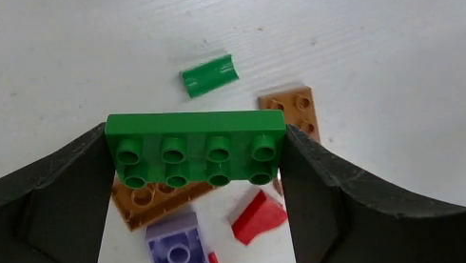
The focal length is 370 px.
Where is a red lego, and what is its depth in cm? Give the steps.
Pixel: (263, 214)
Edges: (242, 242), (276, 201)
Apparent size = sqrt((276 - 242)**2 + (242 - 201)**2) = 53 px
Actual size ~ 3.3 cm
Depth = focal length * actual size / apparent size = 370 * 3.3 / 53 = 23.0 cm
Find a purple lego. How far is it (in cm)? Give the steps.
Pixel: (173, 238)
Edges: (153, 257), (202, 243)
Apparent size = sqrt((202 - 153)**2 + (257 - 243)**2) = 51 px
Actual size ~ 2.9 cm
Depth = focal length * actual size / apparent size = 370 * 2.9 / 51 = 21.0 cm
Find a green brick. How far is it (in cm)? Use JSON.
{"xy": [175, 150], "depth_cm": 13.5}
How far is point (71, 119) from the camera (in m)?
0.22
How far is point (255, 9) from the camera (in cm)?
22.6
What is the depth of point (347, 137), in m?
0.24
